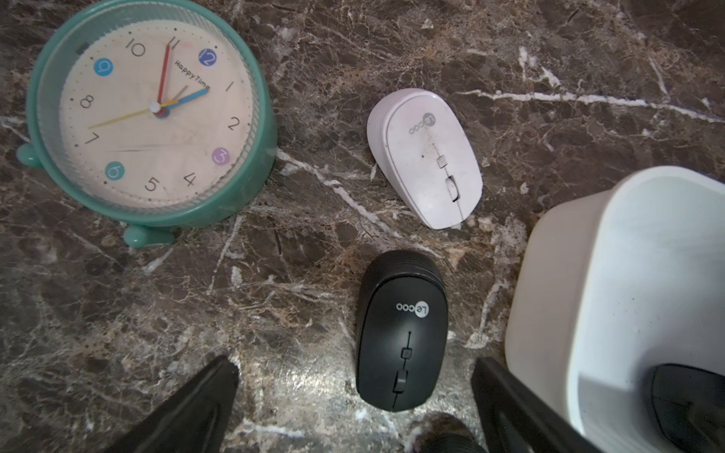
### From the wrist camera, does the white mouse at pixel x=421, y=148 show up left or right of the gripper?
right

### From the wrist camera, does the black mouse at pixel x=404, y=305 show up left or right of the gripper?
right

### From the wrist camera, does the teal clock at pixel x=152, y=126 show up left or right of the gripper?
left

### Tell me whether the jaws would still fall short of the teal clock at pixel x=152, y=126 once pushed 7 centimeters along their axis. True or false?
true

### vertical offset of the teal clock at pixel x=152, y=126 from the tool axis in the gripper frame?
7.0 centimeters up

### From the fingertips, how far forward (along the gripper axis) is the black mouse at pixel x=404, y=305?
~5.5 centimeters

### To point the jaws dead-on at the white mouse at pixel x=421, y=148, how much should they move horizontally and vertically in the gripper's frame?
4.3 centimeters to the right / 5.6 centimeters up

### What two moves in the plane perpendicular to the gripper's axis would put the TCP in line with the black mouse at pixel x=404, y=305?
3.0 centimeters to the right / 2.2 centimeters down

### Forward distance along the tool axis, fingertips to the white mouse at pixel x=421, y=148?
~10.5 centimeters

